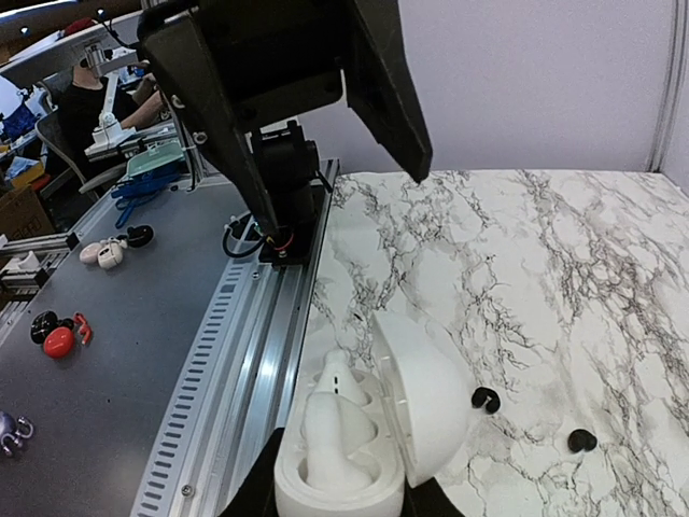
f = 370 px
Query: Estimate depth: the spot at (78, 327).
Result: 0.425 m.
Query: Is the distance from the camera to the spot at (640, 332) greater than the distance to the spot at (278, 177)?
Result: No.
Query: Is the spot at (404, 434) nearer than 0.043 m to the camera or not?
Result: No.
